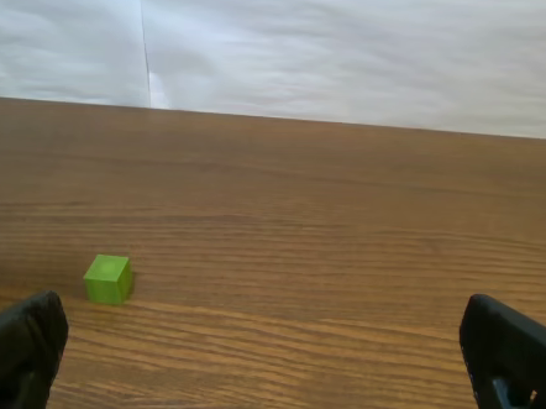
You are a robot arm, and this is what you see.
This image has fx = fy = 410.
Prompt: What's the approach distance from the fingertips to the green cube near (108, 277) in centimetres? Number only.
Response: 16.0

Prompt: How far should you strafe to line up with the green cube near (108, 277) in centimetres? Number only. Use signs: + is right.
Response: -11.8

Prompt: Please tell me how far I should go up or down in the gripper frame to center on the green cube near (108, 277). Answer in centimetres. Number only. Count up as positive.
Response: -12.6

